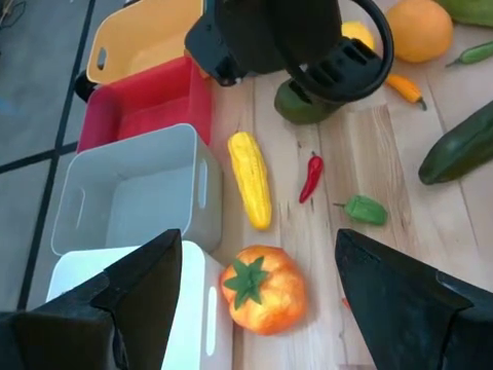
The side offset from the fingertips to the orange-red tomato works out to 20mm right.
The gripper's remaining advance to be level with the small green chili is 193mm.
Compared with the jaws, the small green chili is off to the right.
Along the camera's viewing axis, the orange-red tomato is 286mm out.
